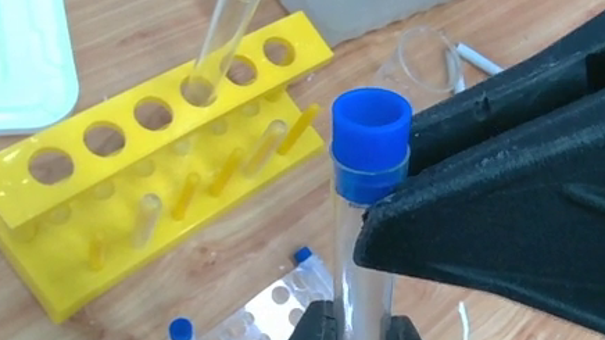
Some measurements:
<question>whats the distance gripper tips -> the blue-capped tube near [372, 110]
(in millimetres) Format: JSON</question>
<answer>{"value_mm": 67}</answer>
